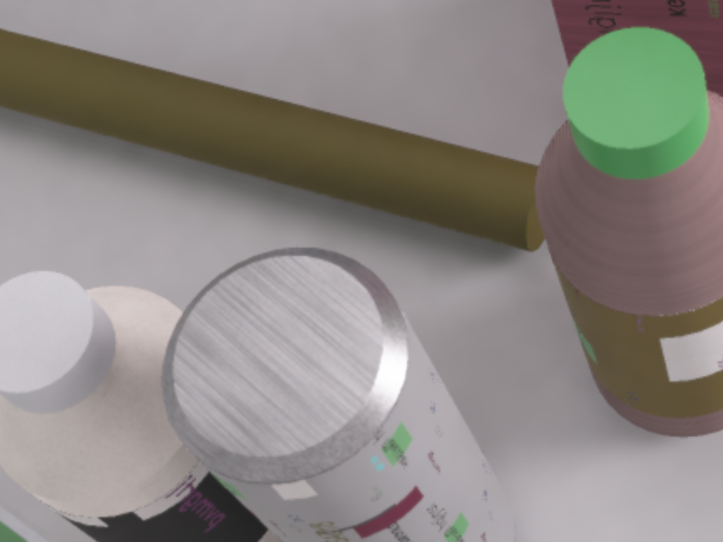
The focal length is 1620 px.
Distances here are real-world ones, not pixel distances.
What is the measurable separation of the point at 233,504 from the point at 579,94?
15.2cm

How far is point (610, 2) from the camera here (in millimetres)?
420

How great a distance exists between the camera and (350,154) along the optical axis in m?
0.484

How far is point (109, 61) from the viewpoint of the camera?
1.723 ft

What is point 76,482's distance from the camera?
38.8 cm

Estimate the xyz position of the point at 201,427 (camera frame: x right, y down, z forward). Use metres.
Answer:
(-0.032, 0.032, 0.332)

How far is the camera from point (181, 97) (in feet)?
1.668

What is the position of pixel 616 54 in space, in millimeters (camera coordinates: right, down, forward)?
(54, -46, 343)

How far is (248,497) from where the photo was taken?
34.2 centimetres

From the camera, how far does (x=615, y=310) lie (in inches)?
14.86

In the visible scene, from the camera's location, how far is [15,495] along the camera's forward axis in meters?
0.491

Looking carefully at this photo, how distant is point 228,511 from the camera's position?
425 millimetres

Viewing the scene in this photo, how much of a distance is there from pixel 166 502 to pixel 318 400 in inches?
3.53

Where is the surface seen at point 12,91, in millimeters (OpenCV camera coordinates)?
(-112, -58, 533)
